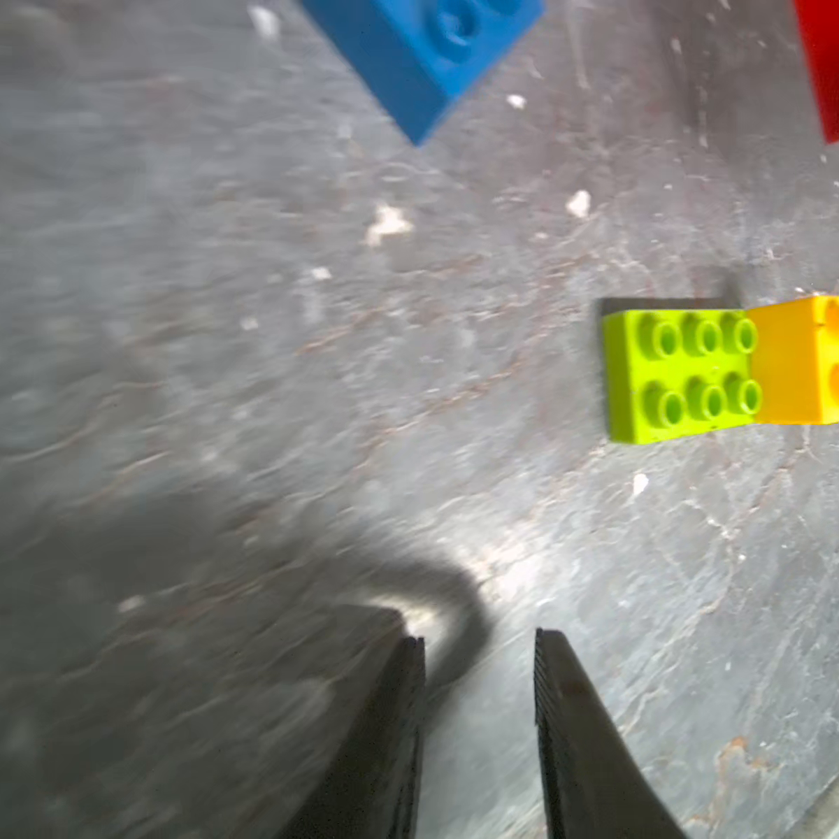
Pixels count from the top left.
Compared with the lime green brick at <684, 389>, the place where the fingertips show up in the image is lower.
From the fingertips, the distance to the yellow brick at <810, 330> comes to 0.113 meters.
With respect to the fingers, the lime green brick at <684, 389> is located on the right.
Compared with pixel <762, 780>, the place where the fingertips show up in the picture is higher.
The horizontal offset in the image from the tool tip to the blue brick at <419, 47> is 0.010 meters to the left.
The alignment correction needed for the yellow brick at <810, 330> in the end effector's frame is 0.087 meters to the right and 0.048 meters up.
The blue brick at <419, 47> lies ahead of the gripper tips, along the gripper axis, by 0.036 meters.
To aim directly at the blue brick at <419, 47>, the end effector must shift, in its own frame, up.
